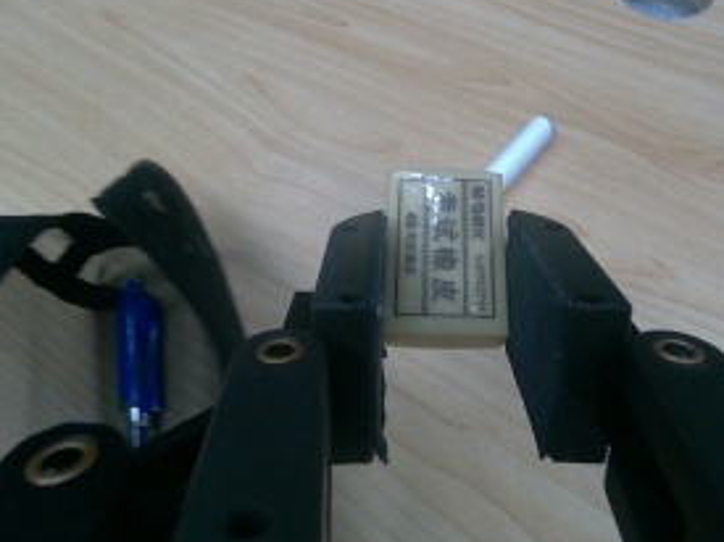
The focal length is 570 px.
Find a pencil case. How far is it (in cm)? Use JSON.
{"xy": [30, 317], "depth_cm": 24.0}
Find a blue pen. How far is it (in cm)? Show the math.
Pixel: (140, 356)
Edges: (117, 363), (159, 363)
Size in the image = 159 - 117 = 42 px
Physical size ≈ 1.6 cm
Distance from the camera = focal length × physical size / size in the image = 570 × 1.6 / 42 = 21.7 cm
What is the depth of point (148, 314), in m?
0.232
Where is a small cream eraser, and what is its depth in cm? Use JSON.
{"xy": [446, 261], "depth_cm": 10.9}
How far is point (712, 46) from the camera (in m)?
0.285
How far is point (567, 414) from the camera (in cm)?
7.9
